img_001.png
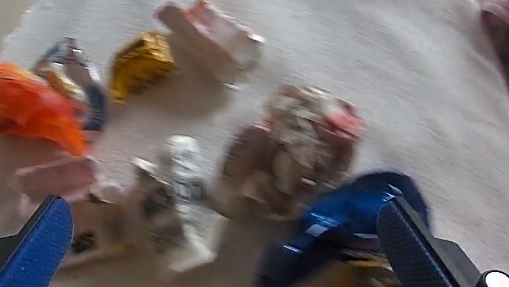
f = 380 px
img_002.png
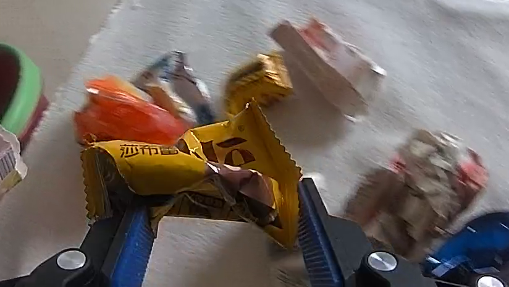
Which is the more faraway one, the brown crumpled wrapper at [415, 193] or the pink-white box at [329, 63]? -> the pink-white box
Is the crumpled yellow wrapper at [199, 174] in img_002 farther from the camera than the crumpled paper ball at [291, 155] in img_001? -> no
